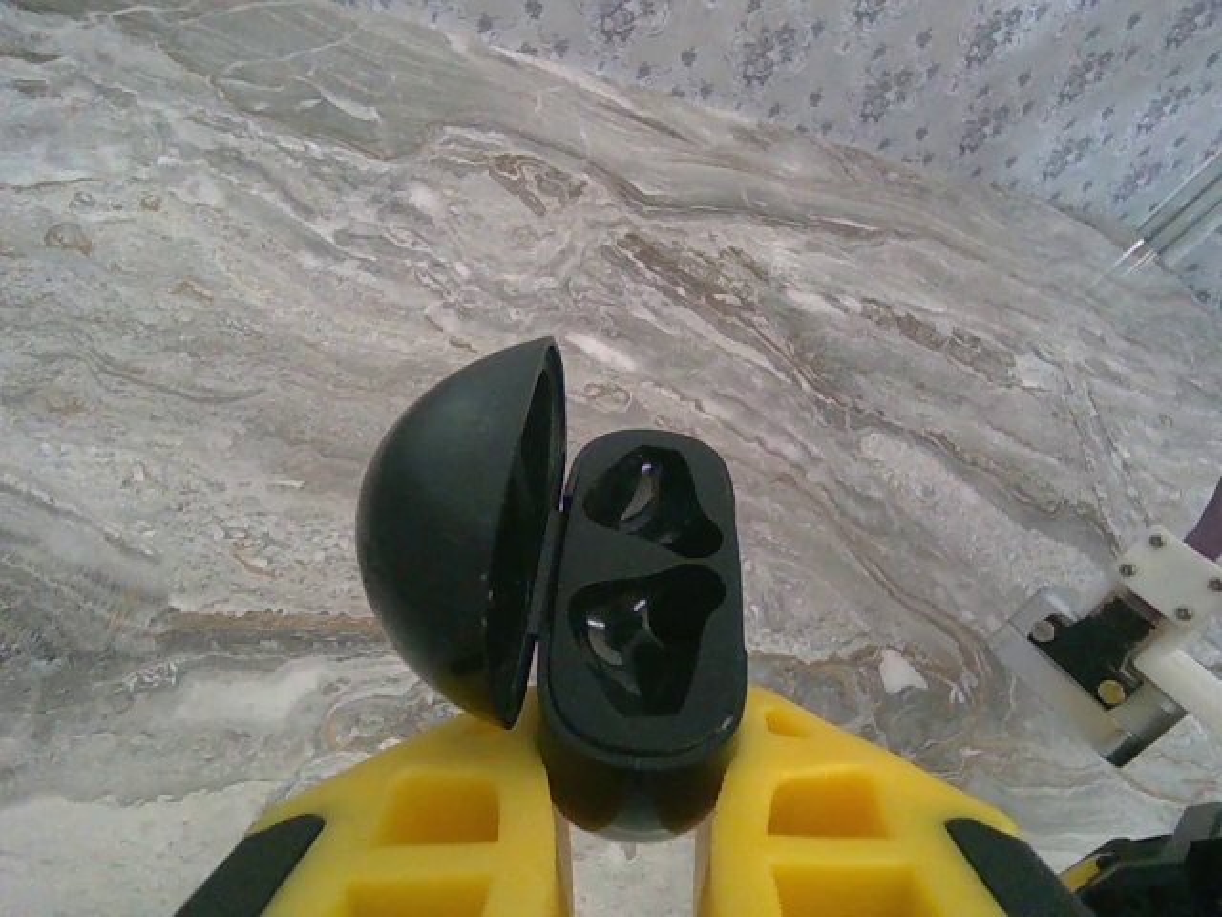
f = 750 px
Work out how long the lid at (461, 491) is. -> I make the lid at (461, 491) about 3.3cm.
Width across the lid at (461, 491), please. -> 1.9cm wide.
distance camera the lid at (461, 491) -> Estimated at 6.7cm.
